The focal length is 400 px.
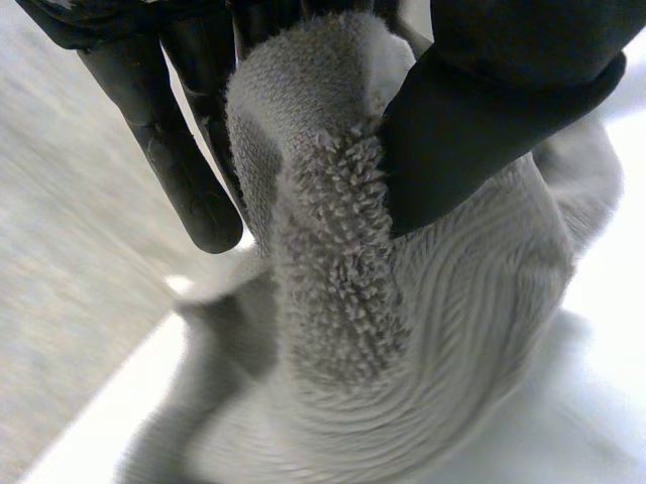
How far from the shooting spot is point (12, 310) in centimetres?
58.3

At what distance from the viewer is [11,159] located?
0.594 m

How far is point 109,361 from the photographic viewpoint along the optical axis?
0.648 metres

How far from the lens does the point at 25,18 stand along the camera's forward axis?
0.615m

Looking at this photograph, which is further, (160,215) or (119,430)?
(160,215)

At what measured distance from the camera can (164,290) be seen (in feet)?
2.309

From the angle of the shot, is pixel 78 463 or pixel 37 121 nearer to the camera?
pixel 78 463

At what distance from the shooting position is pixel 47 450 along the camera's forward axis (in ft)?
1.949

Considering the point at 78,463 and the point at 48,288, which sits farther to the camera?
the point at 48,288

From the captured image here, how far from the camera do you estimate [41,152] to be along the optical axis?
61.6 cm

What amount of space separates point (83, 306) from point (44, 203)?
172mm

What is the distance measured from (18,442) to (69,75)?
1.882 feet

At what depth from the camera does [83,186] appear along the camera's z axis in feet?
2.118

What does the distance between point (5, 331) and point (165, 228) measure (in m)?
0.276

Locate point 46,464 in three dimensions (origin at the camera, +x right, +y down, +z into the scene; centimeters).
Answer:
(-39.1, 31.0, 55.6)

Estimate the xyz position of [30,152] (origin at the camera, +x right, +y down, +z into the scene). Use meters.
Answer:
(-0.455, -0.144, 0.609)

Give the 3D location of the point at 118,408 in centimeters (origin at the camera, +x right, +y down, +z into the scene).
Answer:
(-27.4, 21.8, 52.3)

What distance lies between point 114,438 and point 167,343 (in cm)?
16.1

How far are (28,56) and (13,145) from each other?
145 mm

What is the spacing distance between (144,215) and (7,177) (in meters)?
0.198

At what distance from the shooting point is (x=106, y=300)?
0.652 m
